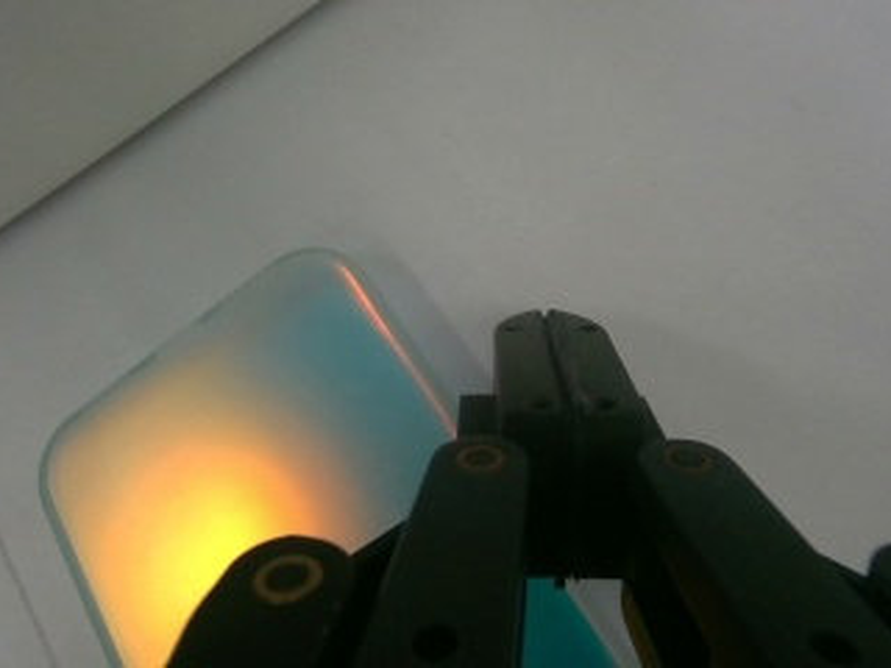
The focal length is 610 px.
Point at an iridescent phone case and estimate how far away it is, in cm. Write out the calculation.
Location: (265, 435)
Opposite edges: (79, 584), (405, 340)
Apparent size = √((405 - 79)² + (584 - 340)²) = 407 px
Physical size ≈ 7.8 cm
Depth = focal length · physical size / apparent size = 610 · 7.8 / 407 = 11.7 cm
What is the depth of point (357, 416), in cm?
11.4
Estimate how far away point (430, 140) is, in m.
0.123
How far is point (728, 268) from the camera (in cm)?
11.1
